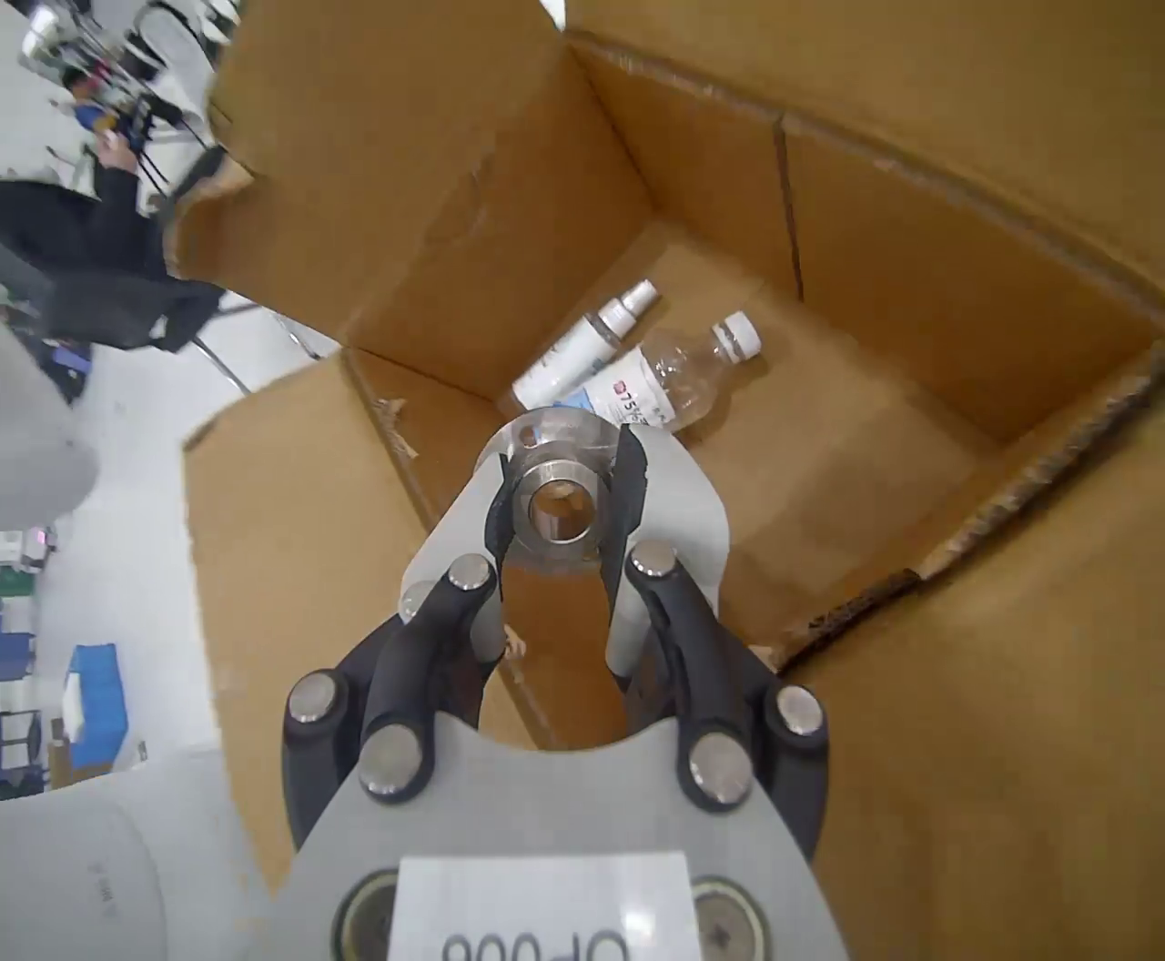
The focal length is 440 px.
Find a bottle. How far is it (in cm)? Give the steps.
Pixel: (665, 381)
Edges: (640, 345), (695, 420)
Span in pixels = sqrt((695 - 640)^2 + (420 - 345)^2) = 93 px
True span ≈ 6.1 cm
Depth = focal length * true span / span in pixels = 440 * 6.1 / 93 = 28.9 cm
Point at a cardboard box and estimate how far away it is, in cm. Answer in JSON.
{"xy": [455, 175], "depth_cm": 25.1}
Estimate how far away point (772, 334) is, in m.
0.29
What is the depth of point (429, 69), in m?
0.21
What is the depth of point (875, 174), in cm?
13.6
